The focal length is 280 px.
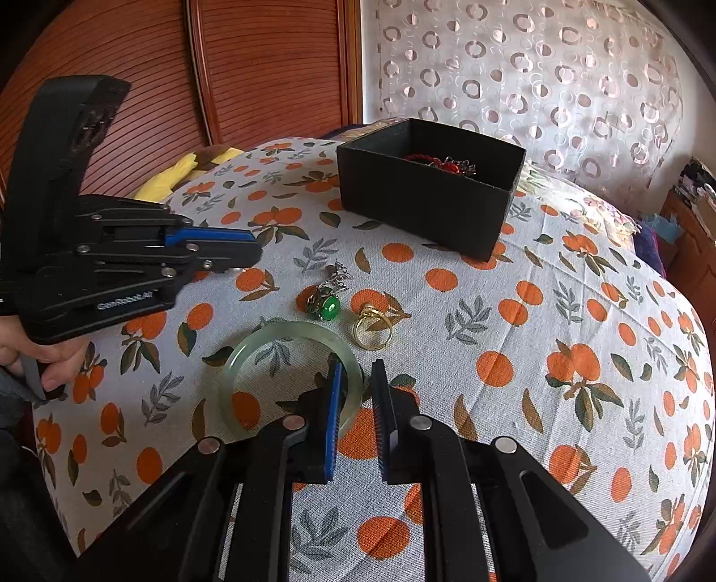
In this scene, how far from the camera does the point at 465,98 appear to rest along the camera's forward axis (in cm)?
144.2

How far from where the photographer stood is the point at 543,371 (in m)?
0.123

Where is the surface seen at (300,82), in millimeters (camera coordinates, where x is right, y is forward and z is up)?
(-223, 830, 883)

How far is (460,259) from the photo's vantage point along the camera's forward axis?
180 millimetres

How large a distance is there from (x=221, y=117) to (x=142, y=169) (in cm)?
30.0

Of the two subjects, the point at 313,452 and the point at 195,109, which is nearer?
the point at 313,452

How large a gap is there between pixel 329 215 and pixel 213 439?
0.191 metres

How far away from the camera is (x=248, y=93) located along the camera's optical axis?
0.690m

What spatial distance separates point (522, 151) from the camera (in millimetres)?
192

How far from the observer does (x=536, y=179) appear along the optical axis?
87.2cm

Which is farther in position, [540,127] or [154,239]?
[540,127]

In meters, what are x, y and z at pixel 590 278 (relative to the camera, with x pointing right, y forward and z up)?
(0.191, 0.165, 0.019)

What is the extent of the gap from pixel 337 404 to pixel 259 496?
4.5 centimetres

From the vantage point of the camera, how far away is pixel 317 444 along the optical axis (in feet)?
0.236

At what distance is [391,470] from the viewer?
6.7cm

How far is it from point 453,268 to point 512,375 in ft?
0.264

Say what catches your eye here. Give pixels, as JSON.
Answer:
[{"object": "wooden wardrobe", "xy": [224, 67]}, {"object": "chain", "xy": [329, 305]}, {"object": "gold ring", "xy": [372, 329]}, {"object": "pale green jade bangle", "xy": [278, 340]}]

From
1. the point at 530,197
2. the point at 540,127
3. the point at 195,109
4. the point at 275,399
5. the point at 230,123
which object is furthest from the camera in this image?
the point at 540,127
